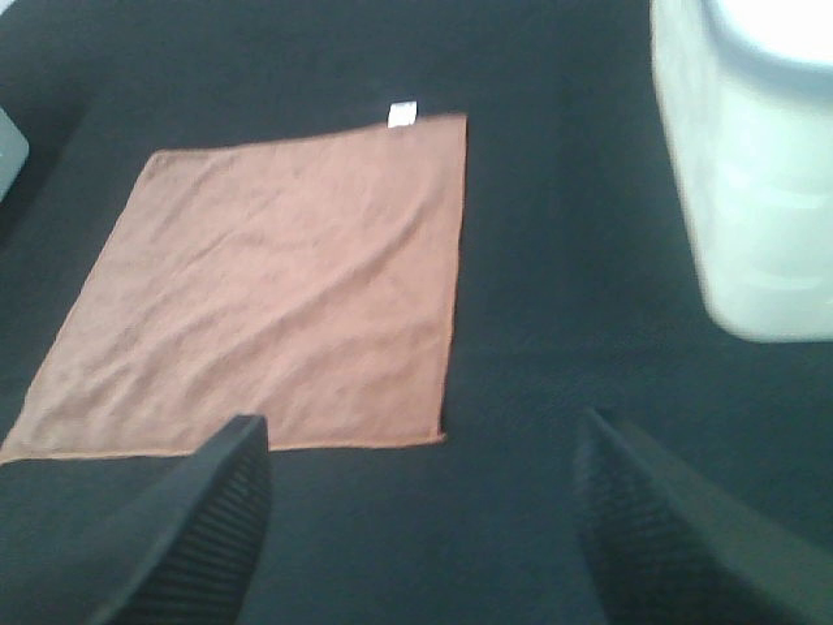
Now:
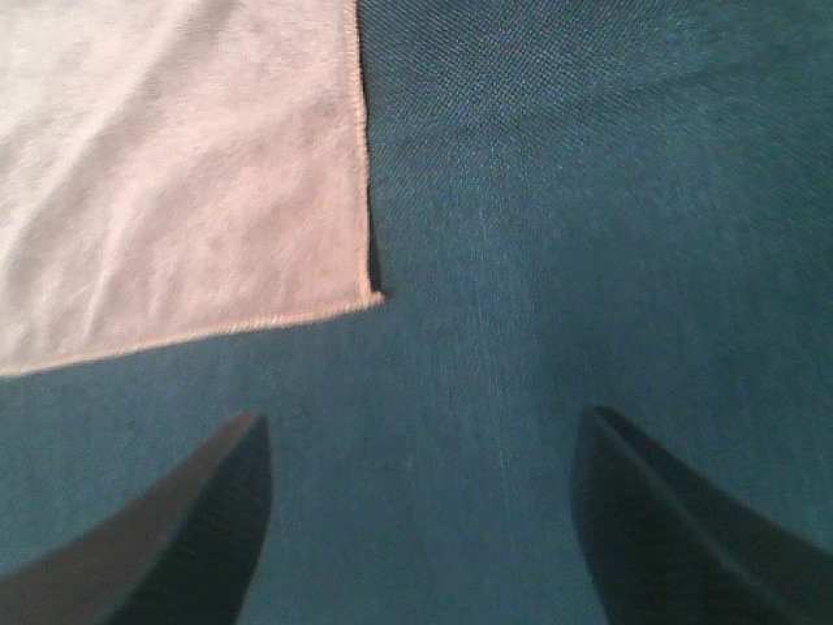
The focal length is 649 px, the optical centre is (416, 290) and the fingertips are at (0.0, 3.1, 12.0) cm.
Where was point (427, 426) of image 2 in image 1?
[461, 524]
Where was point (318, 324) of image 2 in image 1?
[397, 449]
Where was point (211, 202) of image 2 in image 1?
[342, 368]
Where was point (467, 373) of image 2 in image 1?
[495, 493]
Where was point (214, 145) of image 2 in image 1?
[353, 336]
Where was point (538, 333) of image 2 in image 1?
[546, 476]
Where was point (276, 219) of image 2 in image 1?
[383, 383]
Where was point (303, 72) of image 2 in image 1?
[418, 307]
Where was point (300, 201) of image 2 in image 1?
[401, 375]
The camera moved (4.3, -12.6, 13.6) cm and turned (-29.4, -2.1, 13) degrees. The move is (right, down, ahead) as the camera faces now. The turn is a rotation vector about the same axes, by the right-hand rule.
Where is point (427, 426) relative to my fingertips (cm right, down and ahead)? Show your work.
Match in image 1: (461, 524)
Lens distortion: small
Without the rotation = (461, 524) rotated by (29.4, 2.1, -13) degrees = (495, 165)
Parallax in y = 165 − 426 = -261 px
Pixels from centre = 165 − 290 = -125 px
Depth = (focal length × move down − pixels from centre × move ahead) / parallax = (649 × (-12.6) − (-125) × 13.6) / (-261) = (-8177.4 − (-1700)) / (-261) = -6477.4 / (-261) = 24.8 cm
Right of the camera = (x − centre x) × depth / focal length = (427 − 416) × 24.8 / 649 = 0.4 cm
Down from the camera = (y − centre y) × depth / focal length = (426 − 290) × 24.8 / 649 = 5.2 cm
Offset = (right, down, depth) − fingertips = (0.4, 5.2, 24.8) − (0.0, 3.1, 12.0) = (0.4, 2.1, 12.8) cm
Between the fingers? no
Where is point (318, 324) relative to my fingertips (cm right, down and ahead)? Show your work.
Match in image 1: (397, 449)
Lens distortion: small
Without the rotation = (397, 449) rotated by (29.4, 2.1, -13) degrees = (419, 109)
Parallax in y = 109 − 324 = -215 px
Pixels from centre = 109 − 290 = -181 px
Depth = (focal length × move down − pixels from centre × move ahead) / parallax = (649 × (-12.6) − (-181) × 13.6) / (-215) = (-8177.4 − (-2461.6)) / (-215) = -5715.8 / (-215) = 26.6 cm
Right of the camera = (x − centre x) × depth / focal length = (318 − 416) × 26.6 / 649 = -4.0 cm
Down from the camera = (y − centre y) × depth / focal length = (324 − 290) × 26.6 / 649 = 1.4 cm
Offset = (right, down, depth) − fingertips = (-4.0, 1.4, 26.6) − (0.0, 3.1, 12.0) = (-4.0, -1.7, 14.6) cm
Between the fingers? no
